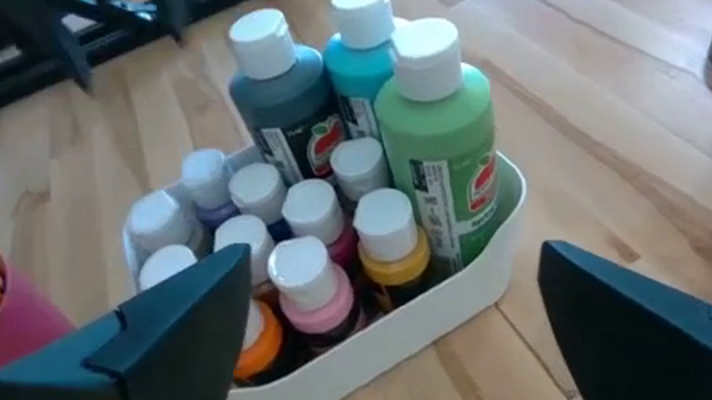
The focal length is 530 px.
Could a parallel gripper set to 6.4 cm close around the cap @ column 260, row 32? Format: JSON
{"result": true}
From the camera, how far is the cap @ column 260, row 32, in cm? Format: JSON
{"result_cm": 23.7}
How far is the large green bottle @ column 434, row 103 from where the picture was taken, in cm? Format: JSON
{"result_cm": 21.0}
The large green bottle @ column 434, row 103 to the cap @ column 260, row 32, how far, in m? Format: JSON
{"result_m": 0.088}
